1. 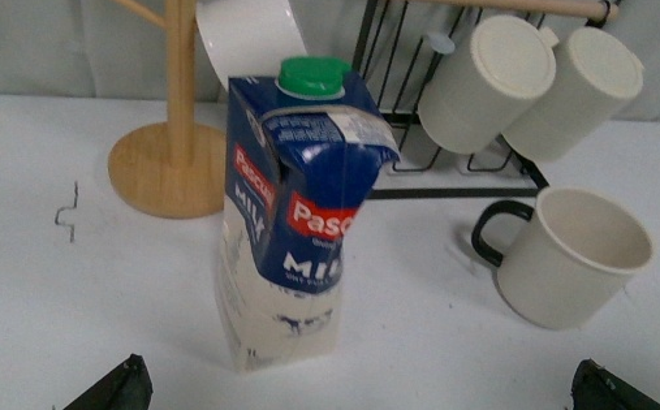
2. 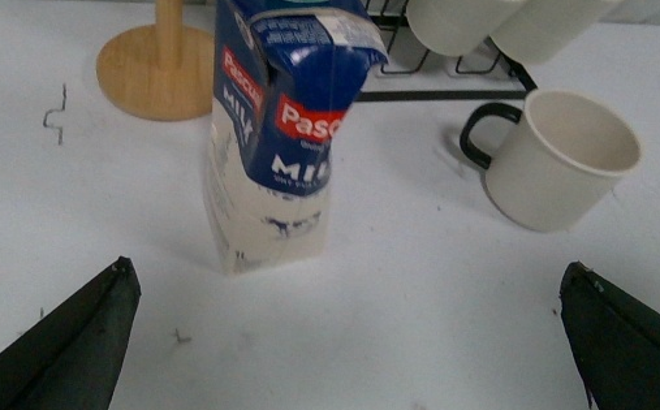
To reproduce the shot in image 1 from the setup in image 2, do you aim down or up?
up
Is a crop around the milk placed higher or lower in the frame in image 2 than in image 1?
higher
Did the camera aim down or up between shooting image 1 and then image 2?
down
